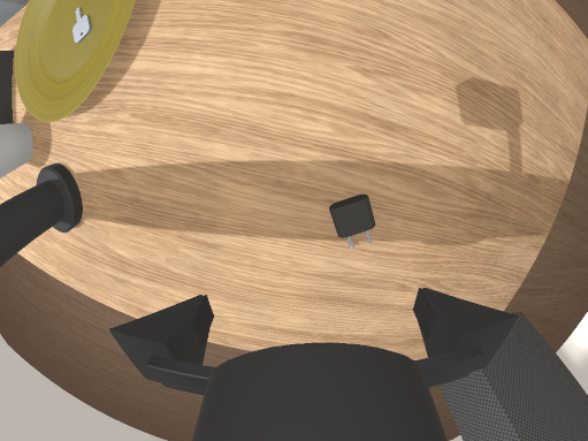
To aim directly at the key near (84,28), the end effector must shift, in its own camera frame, up.
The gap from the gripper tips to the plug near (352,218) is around 12.4 cm.
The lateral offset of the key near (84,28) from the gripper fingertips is 24.5 cm to the left.
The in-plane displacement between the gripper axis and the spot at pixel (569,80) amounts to 37.0 cm to the right and 18.0 cm up.
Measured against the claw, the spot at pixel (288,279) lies left.
